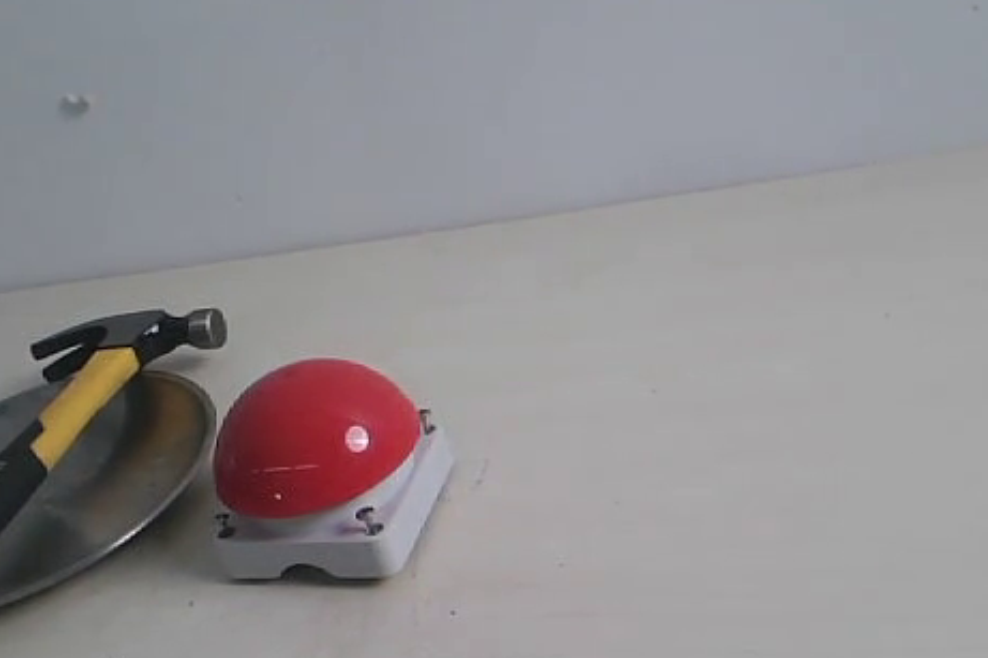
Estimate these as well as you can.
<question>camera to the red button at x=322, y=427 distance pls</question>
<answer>436 mm</answer>
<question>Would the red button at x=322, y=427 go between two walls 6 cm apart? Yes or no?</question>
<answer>no</answer>
